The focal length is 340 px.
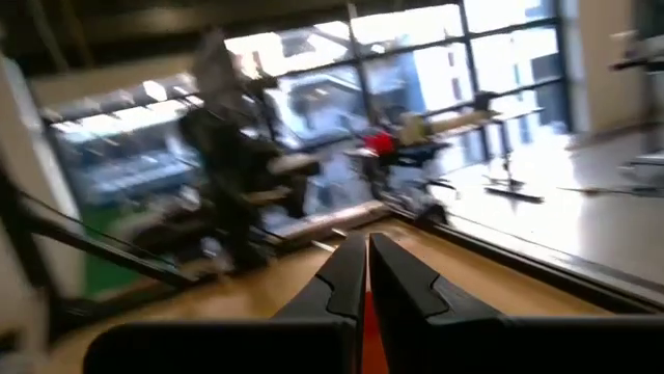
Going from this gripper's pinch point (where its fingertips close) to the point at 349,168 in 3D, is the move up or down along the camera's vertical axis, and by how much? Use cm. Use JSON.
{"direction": "up", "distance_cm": 21.3}

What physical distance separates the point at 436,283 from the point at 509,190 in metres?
3.418

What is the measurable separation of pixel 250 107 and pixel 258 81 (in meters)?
0.349

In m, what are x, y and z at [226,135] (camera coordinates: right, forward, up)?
(-0.177, 0.532, 0.082)

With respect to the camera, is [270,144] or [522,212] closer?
[270,144]

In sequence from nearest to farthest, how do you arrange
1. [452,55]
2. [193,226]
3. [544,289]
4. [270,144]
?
1. [544,289]
2. [270,144]
3. [193,226]
4. [452,55]

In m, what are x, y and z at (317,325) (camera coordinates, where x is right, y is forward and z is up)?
(-0.002, 0.035, -0.015)

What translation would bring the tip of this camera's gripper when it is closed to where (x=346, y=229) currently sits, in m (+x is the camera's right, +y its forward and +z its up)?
(0.007, 0.682, -0.079)

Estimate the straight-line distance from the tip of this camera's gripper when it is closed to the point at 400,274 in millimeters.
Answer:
34

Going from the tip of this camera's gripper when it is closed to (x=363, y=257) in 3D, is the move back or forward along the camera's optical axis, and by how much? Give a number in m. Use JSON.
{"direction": "back", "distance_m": 0.024}

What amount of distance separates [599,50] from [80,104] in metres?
5.511

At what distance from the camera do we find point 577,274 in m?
0.404

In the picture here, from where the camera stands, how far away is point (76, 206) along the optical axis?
3.056 m

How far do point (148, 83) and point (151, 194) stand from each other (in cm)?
103.3

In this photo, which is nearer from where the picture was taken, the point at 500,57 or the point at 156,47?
the point at 156,47

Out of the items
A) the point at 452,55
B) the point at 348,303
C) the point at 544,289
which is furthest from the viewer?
the point at 452,55

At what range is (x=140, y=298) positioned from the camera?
670 millimetres

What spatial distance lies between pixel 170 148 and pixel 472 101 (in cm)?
279.4

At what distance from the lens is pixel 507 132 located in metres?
2.978

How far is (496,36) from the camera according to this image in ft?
12.613

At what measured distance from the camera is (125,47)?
116.19 inches

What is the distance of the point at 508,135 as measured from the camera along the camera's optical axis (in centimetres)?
301.7

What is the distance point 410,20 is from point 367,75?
75.8cm

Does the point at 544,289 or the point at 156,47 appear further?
the point at 156,47

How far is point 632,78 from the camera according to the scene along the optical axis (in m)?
4.089

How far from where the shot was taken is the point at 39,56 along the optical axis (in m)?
2.807

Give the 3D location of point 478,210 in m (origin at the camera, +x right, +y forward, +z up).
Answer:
(1.198, 2.872, -0.197)
